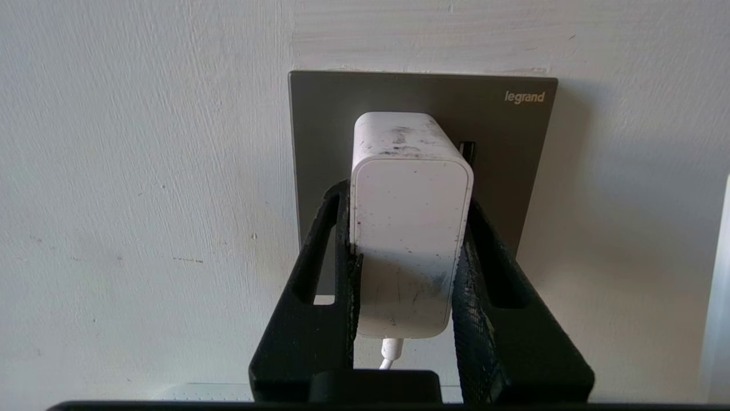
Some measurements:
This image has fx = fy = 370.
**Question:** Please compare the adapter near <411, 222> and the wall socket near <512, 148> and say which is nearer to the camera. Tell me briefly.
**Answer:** Closer: the adapter

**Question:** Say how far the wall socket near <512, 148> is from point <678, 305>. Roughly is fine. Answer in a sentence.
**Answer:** They're about 122 millimeters apart.

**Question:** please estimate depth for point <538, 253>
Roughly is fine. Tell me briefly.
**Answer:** Somewhere near 160 millimeters.

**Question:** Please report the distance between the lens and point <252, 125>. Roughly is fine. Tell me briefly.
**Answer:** Depth: 139 millimeters.

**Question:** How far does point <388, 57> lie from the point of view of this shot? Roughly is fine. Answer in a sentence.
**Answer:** I'd estimate 128 millimeters.

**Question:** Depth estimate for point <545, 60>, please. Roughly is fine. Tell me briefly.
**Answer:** Roughly 128 millimeters.

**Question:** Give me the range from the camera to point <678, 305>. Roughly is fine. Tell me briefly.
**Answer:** Roughly 173 millimeters from the viewpoint.

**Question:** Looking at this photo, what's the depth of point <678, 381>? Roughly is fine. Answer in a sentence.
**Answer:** The camera is 197 millimeters from point <678, 381>.

